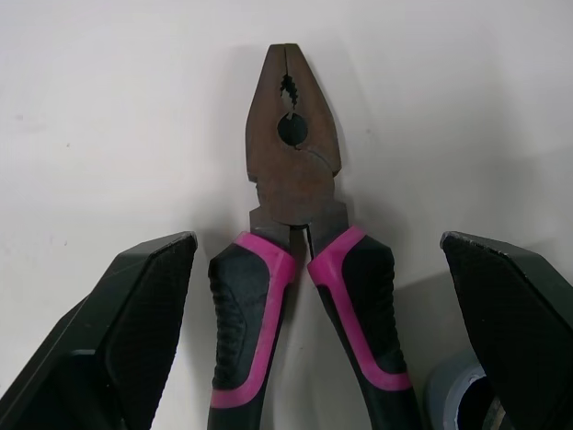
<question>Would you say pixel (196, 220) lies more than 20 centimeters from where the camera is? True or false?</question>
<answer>false</answer>
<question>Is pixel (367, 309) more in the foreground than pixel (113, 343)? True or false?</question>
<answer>false</answer>
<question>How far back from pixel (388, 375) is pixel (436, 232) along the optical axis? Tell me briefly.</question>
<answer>Looks like 2.7 centimeters.</answer>
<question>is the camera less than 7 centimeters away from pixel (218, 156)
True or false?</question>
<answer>false</answer>
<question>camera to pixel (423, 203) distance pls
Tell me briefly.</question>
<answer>Depth: 11.3 centimeters.</answer>
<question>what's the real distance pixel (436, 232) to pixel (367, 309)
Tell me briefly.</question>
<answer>4.0 centimeters</answer>
